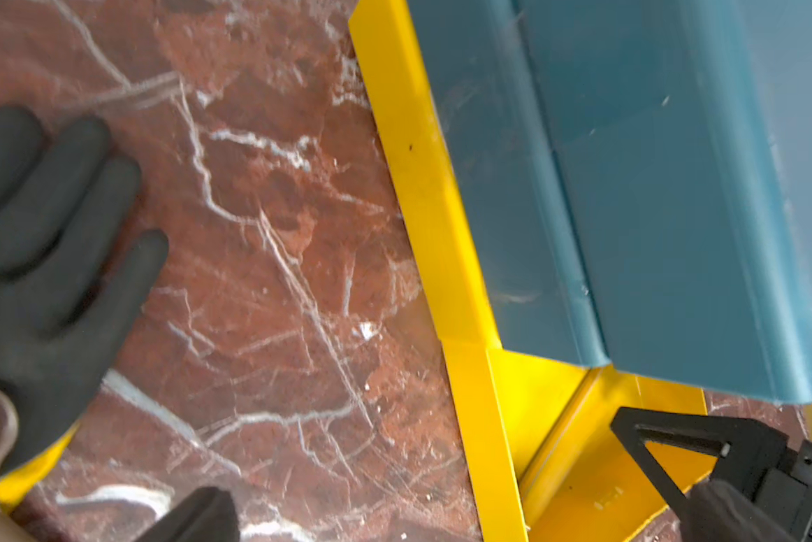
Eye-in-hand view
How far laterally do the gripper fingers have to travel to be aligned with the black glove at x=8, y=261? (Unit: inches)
7.5 in left

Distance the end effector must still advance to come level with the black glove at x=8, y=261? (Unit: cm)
About 11.1 cm

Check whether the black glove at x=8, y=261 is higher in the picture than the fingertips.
Yes

